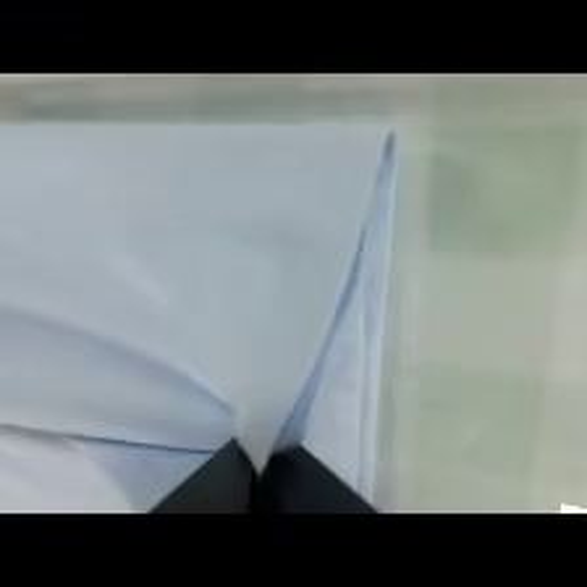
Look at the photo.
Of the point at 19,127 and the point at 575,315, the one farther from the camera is the point at 19,127.
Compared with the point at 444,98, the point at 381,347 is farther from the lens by 1.6 in.
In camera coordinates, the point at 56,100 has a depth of 9.2 in.
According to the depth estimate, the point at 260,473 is 7.2 in from the camera.
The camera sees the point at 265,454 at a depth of 7.0 in.
